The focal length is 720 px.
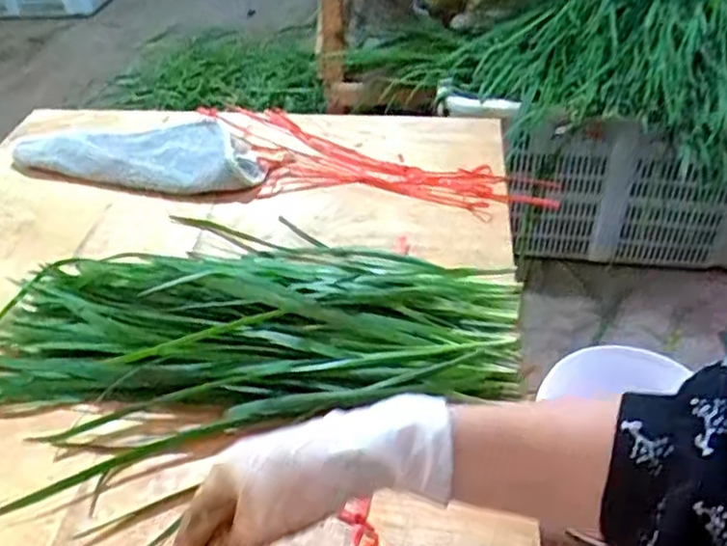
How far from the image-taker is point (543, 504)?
15.52 inches

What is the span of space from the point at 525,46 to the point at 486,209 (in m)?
0.949

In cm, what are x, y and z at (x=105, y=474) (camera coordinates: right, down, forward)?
(-17.8, 13.9, 49.4)

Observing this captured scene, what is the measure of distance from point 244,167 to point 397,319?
1.087 ft

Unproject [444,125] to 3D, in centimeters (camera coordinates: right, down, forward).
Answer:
(10.3, -18.5, 90.1)

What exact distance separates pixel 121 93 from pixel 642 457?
2.179 metres

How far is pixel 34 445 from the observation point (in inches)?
20.60

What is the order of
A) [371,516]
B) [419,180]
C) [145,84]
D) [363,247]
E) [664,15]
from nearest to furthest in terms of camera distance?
[371,516]
[363,247]
[419,180]
[664,15]
[145,84]

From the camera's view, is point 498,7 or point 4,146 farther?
point 498,7

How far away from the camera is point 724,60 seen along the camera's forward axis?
161.7 centimetres

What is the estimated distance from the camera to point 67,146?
817 mm

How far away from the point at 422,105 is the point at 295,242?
33.60 inches

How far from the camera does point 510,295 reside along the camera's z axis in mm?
578

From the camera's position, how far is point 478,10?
1.776 meters

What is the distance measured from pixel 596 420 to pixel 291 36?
2.378 meters

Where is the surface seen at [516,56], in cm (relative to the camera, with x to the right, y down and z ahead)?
(33.0, -46.8, 154.6)

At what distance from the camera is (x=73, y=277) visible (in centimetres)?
61.3

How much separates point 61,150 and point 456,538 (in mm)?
618

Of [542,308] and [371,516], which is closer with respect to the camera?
[371,516]

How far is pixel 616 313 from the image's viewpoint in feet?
4.695

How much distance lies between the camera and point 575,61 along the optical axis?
1.326 metres

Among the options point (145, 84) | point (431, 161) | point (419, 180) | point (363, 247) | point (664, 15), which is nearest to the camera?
point (363, 247)

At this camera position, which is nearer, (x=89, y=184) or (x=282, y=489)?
(x=282, y=489)
